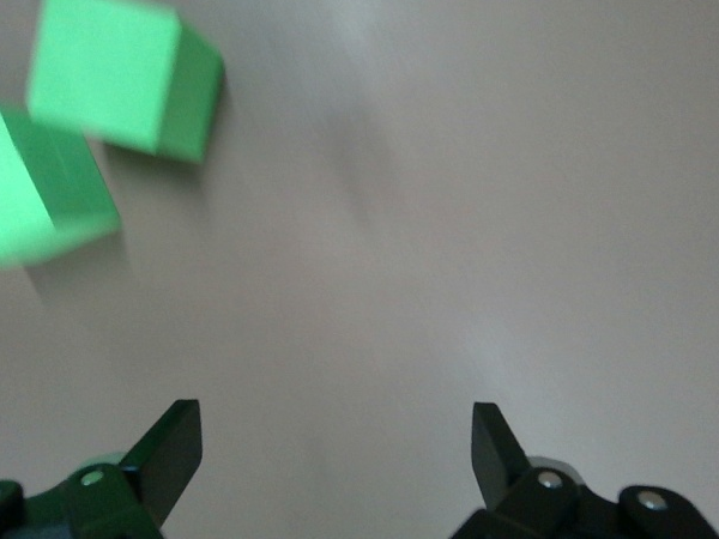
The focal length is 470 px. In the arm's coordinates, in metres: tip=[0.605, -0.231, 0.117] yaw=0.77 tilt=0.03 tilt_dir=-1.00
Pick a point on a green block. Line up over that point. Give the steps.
Green block: pixel (124, 72)
Going straight down, the gripper lands at: (350, 333)
Offset right in the image ≈ -0.098 m
Offset up in the image ≈ 0.142 m
Image right, in the arm's axes = (cos(yaw), sin(yaw)) = (cos(0.77), sin(0.77)) = (0.718, 0.696)
Image up, in the arm's axes = (-sin(yaw), cos(yaw)) = (-0.696, 0.718)
Move = offset right * image right + offset up * image up = -0.098 * (0.718, 0.696) + 0.142 * (-0.696, 0.718) = (-0.169, 0.034) m
New position = tip + move = (0.605, -0.231) + (-0.169, 0.034) = (0.436, -0.197) m
Length of the move = sqrt((-0.169)^2 + 0.034^2) = 0.172 m
Lined up before moving (within 0.02 m)? 0.172 >= 0.02, so no
